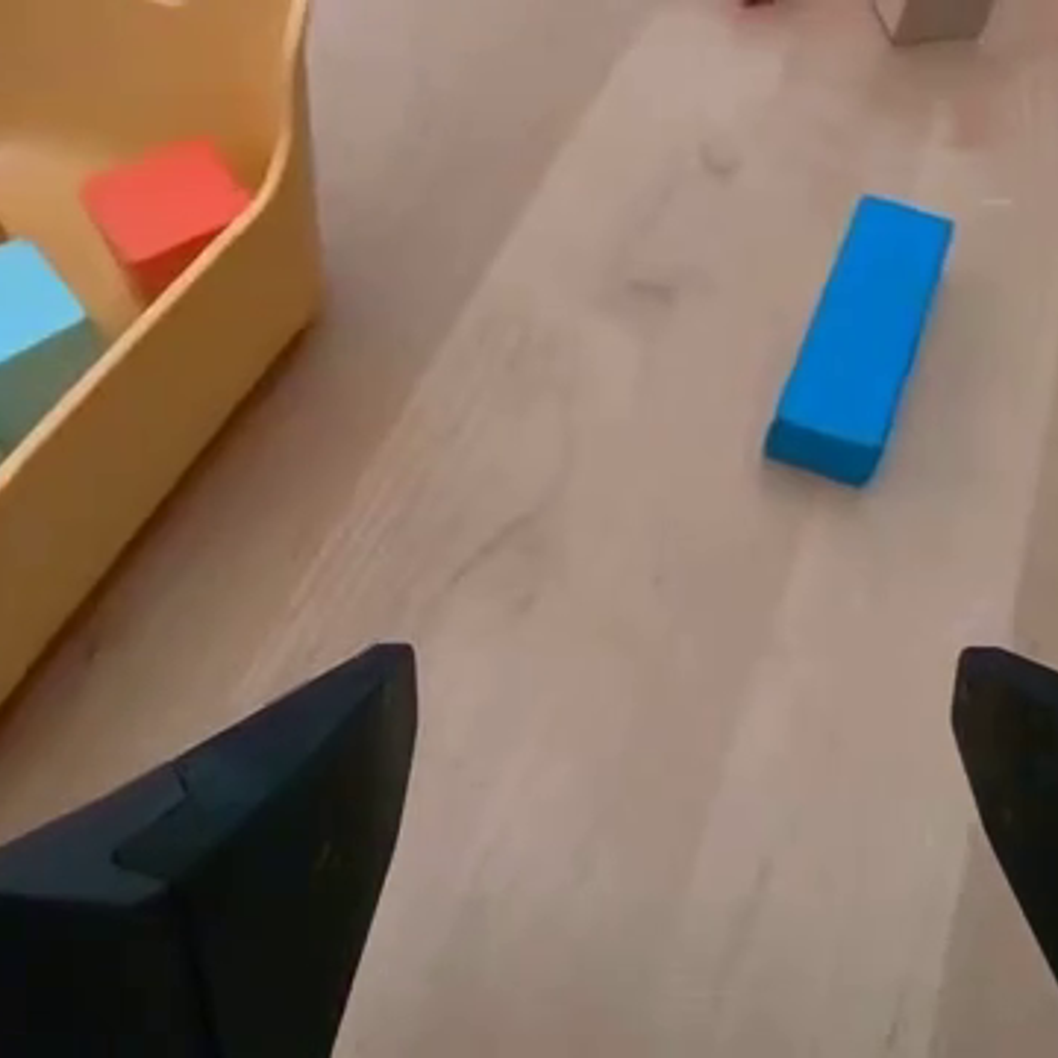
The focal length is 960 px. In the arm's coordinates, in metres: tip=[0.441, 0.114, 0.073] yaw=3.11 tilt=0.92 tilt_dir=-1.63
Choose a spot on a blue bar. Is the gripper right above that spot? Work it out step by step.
Blue bar: pixel (856, 336)
Going straight down, the gripper lands at: (637, 868)
Error right in the picture: about 0.050 m
Error up in the picture: about 0.113 m
Picture right, in the arm's axes = (cos(yaw), sin(yaw)) = (cos(3.11), sin(3.11)) = (-1.000, 0.032)
Picture up, in the arm's axes = (-sin(yaw), cos(yaw)) = (-0.032, -1.000)
Move = error right * picture right + error up * picture up = 0.050 * (-1.000, 0.032) + 0.113 * (-0.032, -1.000) = (-0.054, -0.111) m
Goal = tip + move = (0.441, 0.114) + (-0.054, -0.111) = (0.387, 0.003) m
Distance to move = sqrt((-0.054)^2 + (-0.111)^2) = 0.123 m
Lined up (within 0.02 m)? 0.123 >= 0.02, so no
